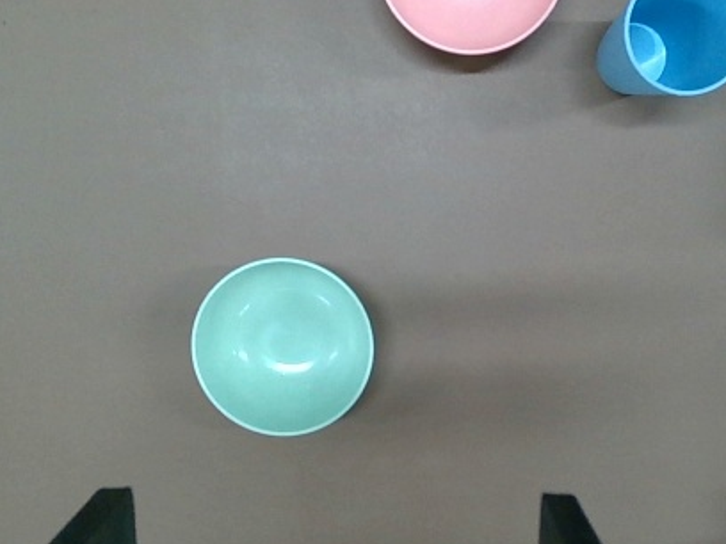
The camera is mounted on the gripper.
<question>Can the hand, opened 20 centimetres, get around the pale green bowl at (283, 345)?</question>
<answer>Yes.</answer>
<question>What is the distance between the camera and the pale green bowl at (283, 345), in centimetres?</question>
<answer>55 centimetres, roughly.</answer>
